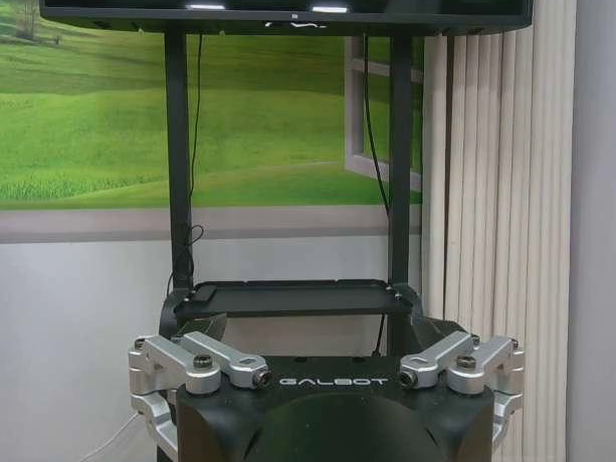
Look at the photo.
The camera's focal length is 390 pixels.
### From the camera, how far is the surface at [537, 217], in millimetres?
984 mm

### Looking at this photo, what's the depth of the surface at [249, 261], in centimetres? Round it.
107 cm

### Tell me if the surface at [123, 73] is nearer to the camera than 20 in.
No

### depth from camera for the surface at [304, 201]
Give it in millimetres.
1065 mm

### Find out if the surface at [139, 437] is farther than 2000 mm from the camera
No

